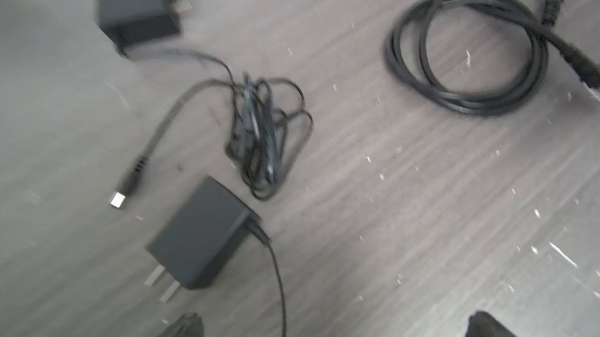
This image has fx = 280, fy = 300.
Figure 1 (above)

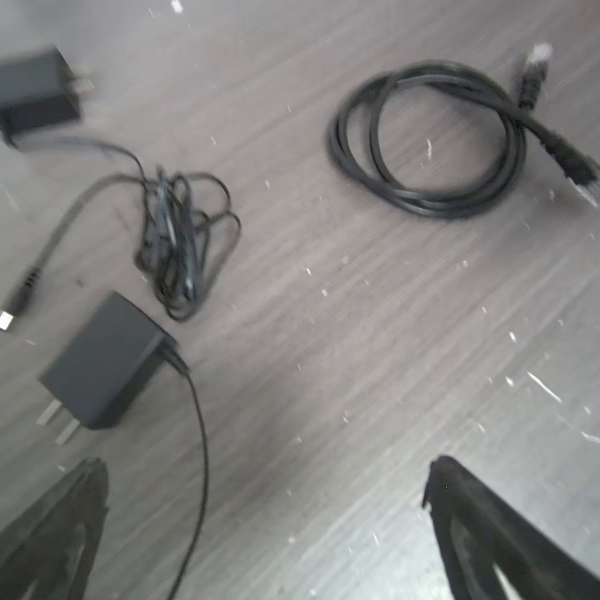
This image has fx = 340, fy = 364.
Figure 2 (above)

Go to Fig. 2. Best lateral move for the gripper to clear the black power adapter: right.
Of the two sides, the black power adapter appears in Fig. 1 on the left.
